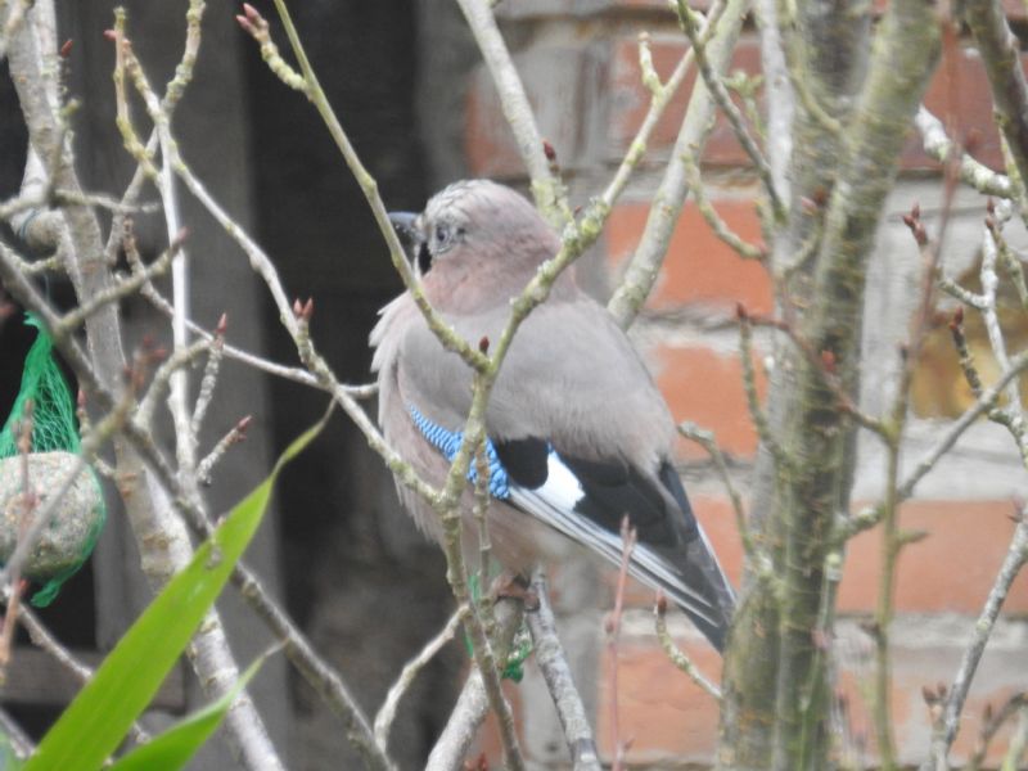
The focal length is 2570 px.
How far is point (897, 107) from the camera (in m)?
0.840
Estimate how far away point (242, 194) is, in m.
1.505
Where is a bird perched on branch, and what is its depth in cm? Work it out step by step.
Pixel: (537, 404)
Edge pixels: (402, 215), (715, 646)
Size in pixels = √((715 − 402)² + (646 − 215)²) = 533 px
Real size ≈ 28.0 cm
Depth = focal length × real size ÷ size in pixels = 2570 × 28.0 ÷ 533 = 135.0 cm
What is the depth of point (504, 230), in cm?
137.6
